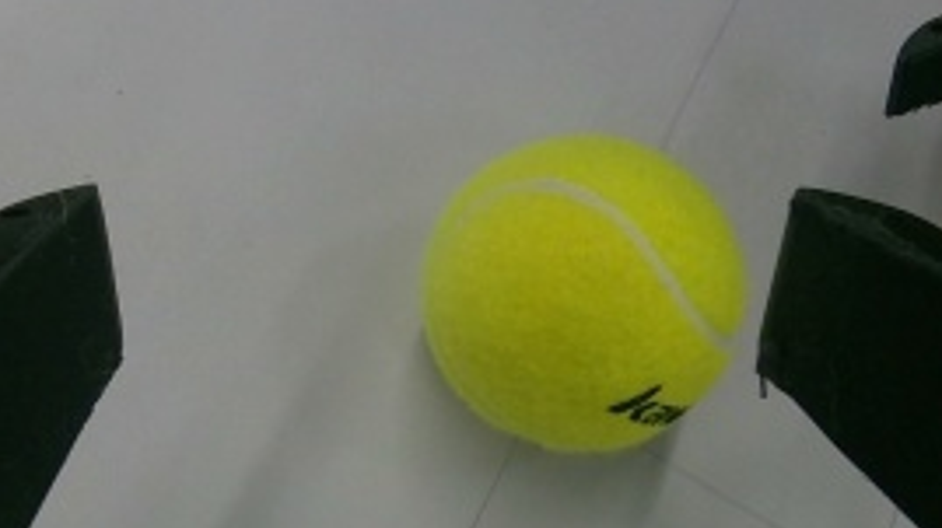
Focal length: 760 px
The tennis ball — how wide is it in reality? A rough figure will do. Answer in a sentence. I'd say 6 cm.
